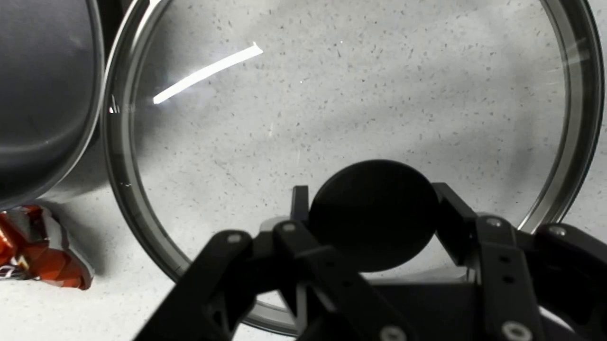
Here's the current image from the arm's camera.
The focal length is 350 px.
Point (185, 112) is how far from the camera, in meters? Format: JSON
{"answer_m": 0.274}
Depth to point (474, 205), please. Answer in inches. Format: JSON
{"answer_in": 11.6}
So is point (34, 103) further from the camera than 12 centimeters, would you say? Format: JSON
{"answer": true}
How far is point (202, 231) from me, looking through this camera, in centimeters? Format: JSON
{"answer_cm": 31.9}
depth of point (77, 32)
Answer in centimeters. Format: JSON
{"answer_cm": 24.8}
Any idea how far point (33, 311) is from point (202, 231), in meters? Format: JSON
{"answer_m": 0.225}
